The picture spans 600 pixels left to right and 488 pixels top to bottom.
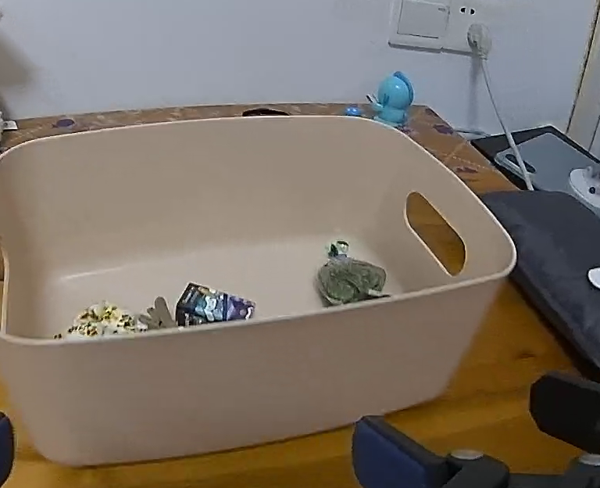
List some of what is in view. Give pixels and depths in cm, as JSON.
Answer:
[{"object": "green pouch", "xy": [349, 280], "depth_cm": 43.4}, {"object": "floral scrunchie", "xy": [103, 319], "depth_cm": 36.8}, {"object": "dark pouch", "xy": [576, 272], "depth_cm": 44.8}, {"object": "beige plastic basket", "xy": [248, 389], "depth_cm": 27.7}, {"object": "small blue box", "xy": [208, 305], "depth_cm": 38.9}]

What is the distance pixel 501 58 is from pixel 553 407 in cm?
79.9

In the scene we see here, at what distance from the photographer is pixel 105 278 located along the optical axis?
42.8 centimetres

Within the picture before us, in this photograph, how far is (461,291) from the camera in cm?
29.0

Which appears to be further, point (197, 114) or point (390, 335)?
point (197, 114)

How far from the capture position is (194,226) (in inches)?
17.66

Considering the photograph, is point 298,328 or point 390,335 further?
point 390,335

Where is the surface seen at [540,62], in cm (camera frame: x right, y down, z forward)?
(40.2, -29.3, 86.6)

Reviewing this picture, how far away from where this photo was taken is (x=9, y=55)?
2.002 feet

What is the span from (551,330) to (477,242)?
0.514ft

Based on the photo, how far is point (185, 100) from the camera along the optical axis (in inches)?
28.56

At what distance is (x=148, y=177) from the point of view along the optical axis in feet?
1.35

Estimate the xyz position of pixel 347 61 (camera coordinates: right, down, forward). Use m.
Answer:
(0.070, -0.246, 0.766)

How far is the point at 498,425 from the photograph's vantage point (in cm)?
37.1

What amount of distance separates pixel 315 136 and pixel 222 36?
0.32 metres

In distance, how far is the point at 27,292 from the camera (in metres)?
0.37

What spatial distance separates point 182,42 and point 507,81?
51.1 cm
